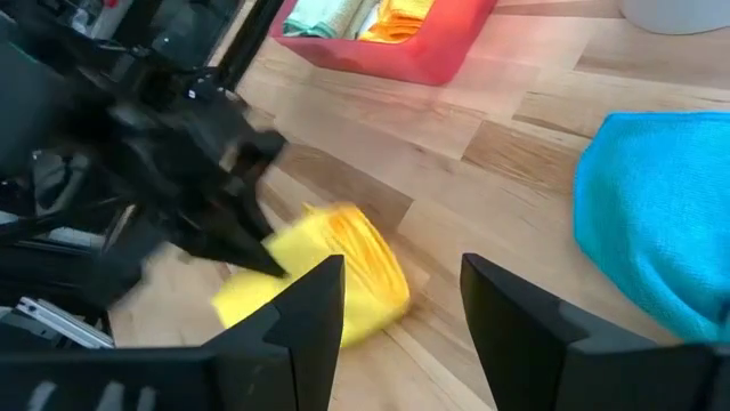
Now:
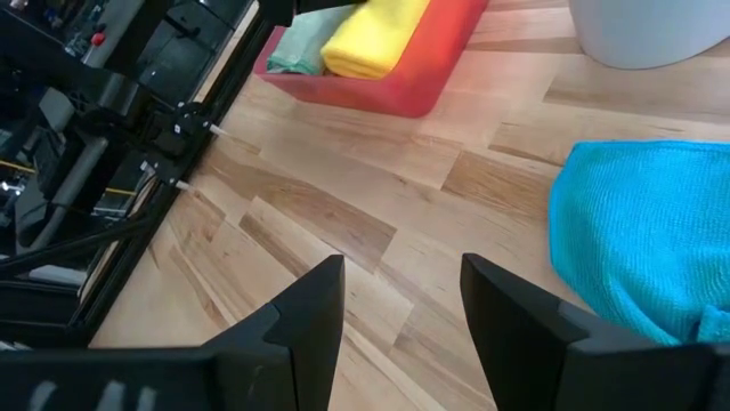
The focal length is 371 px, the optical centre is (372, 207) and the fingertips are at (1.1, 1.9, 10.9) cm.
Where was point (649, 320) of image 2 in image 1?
[677, 298]
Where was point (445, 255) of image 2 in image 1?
[463, 227]
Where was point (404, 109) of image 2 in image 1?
[424, 76]
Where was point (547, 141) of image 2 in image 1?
[576, 112]
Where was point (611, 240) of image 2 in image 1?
[642, 215]
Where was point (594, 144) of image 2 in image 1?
[629, 115]
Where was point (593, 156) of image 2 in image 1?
[627, 129]
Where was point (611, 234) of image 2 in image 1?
[642, 210]
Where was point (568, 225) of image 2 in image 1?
[595, 200]
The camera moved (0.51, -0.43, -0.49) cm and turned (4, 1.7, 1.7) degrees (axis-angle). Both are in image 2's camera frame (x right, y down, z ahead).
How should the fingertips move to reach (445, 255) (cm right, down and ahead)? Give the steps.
Same point in image 1: (463, 227)
Lens distortion: small
Corrected for the turn = (463, 227) rotated by (-4, -1.7, -1.7) degrees = (453, 250)
Disparity in x = 453 - 445 = 8 px, too small to triangulate
Estimated depth ~ 27.8 cm
Right of the camera = (x - centre x) * depth / focal length = (445 - 372) * 27.8 / 371 = 5.5 cm
Down from the camera = (y - centre y) * depth / focal length = (255 - 207) * 27.8 / 371 = 3.6 cm
From the fingertips = (right, down, depth) - fingertips = (5.5, 3.6, 27.8) - (1.1, 1.9, 10.9) = (4.4, 1.7, 16.9) cm
Between the fingers? no
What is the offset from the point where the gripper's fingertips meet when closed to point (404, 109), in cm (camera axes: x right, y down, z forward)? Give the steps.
Same point in image 1: (424, 76)
Lens distortion: small
Corrected for the turn = (424, 76) rotated by (-4, -1.7, -1.7) degrees = (408, 104)
Disparity in y = 104 - 109 = -5 px, too small to triangulate
Estimated depth ~ 34.0 cm
Right of the camera = (x - centre x) * depth / focal length = (404 - 372) * 34.0 / 371 = 2.9 cm
Down from the camera = (y - centre y) * depth / focal length = (109 - 207) * 34.0 / 371 = -9.0 cm
From the fingertips = (right, down, depth) - fingertips = (2.9, -9.0, 34.0) - (1.1, 1.9, 10.9) = (1.8, -10.9, 23.1) cm
Between the fingers? no
